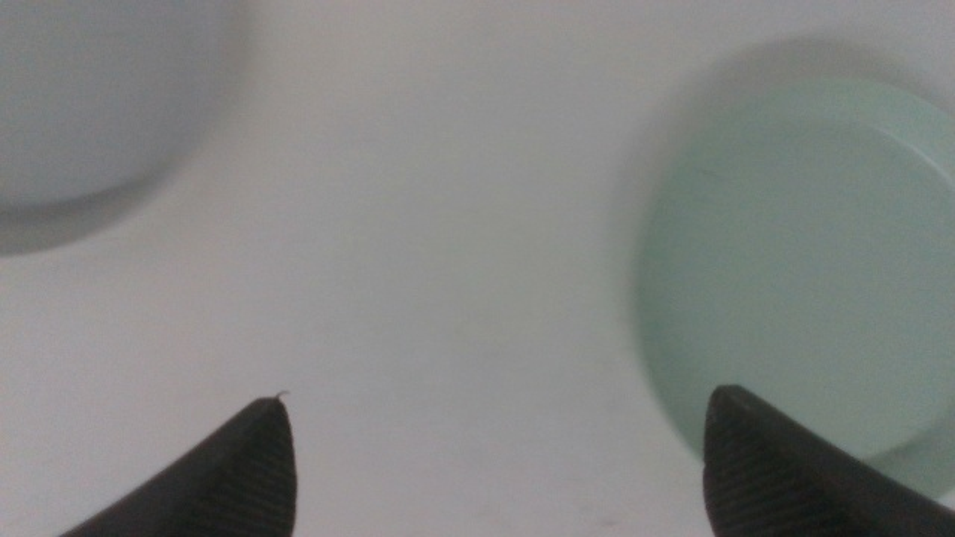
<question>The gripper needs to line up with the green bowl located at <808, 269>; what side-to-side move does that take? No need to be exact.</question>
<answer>0.14 metres right</answer>
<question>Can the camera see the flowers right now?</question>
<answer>no</answer>
